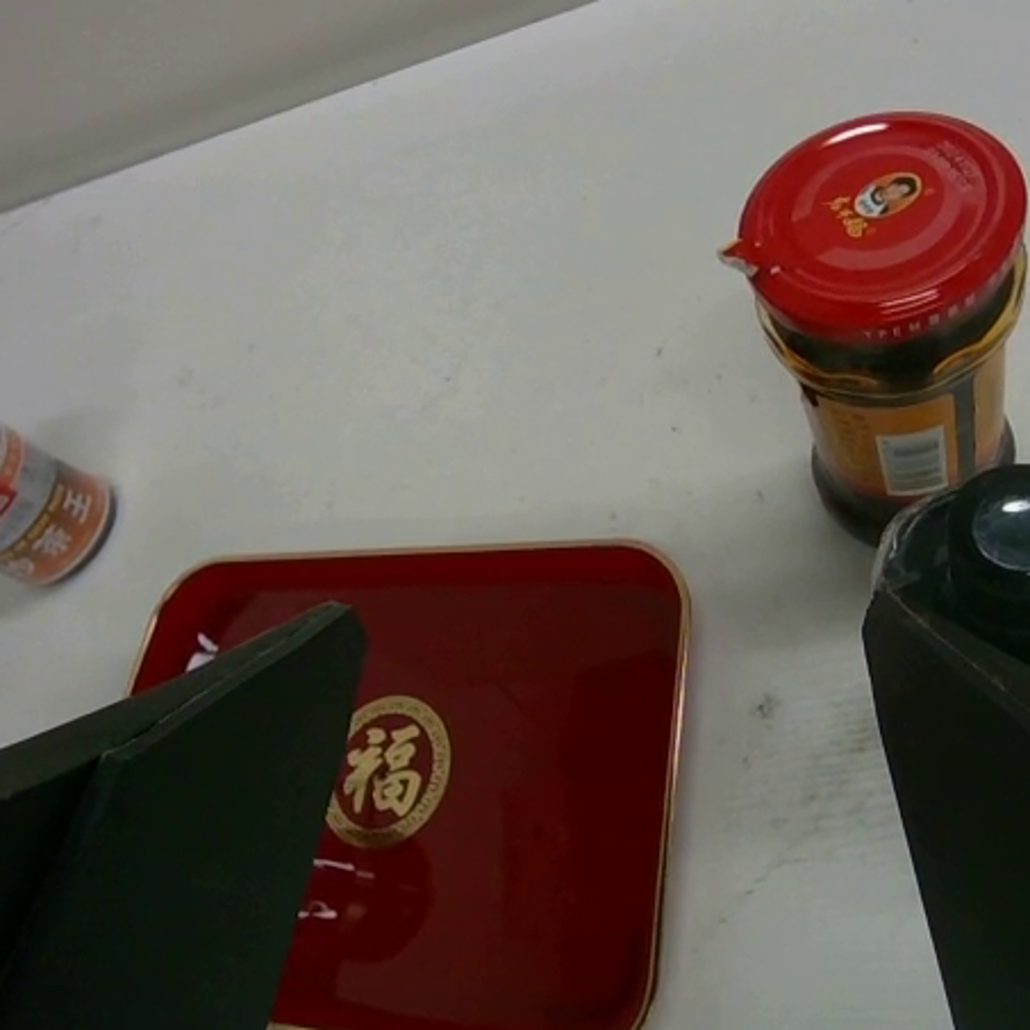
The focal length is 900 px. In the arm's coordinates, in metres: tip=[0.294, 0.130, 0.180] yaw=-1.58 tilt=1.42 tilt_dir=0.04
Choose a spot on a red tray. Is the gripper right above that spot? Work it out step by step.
Red tray: at (483, 903)
Spot straight below the gripper: (801, 814)
Error right in the picture ≈ -0.108 m
Error up in the picture ≈ -0.021 m
Picture right, in the arm's axes = (cos(yaw), sin(yaw)) = (cos(-1.58), sin(-1.58)) = (-0.009, -1.000)
Picture up, in the arm's axes = (-sin(yaw), cos(yaw)) = (1.000, -0.009)
Move = error right × picture right + error up × picture up = -0.108 × (-0.009, -1.000) + (-0.021) × (1.000, -0.009) = (-0.020, 0.108) m
New position = tip + move = (0.294, 0.130) + (-0.020, 0.108) = (0.274, 0.238) m
Distance to move = √((-0.020)² + 0.108²) = 0.110 m
Lined up (within 0.02 m)? 0.110 ≥ 0.02, so no
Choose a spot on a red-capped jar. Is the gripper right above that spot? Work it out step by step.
Red-capped jar: at (881, 251)
Spot straight below the gripper: (801, 814)
Error right in the picture ≈ 0.055 m
Error up in the picture ≈ 0.091 m
Picture right, in the arm's axes = (cos(yaw), sin(yaw)) = (cos(-1.58), sin(-1.58)) = (-0.009, -1.000)
Picture up, in the arm's axes = (-sin(yaw), cos(yaw)) = (1.000, -0.009)
Move = error right × picture right + error up × picture up = 0.055 × (-0.009, -1.000) + 0.091 × (1.000, -0.009) = (0.091, -0.056) m
New position = tip + move = (0.294, 0.130) + (0.091, -0.056) = (0.385, 0.074) m
Distance to move = √(0.091² + (-0.056)²) = 0.107 m
Lined up (within 0.02 m)? 0.107 ≥ 0.02, so no
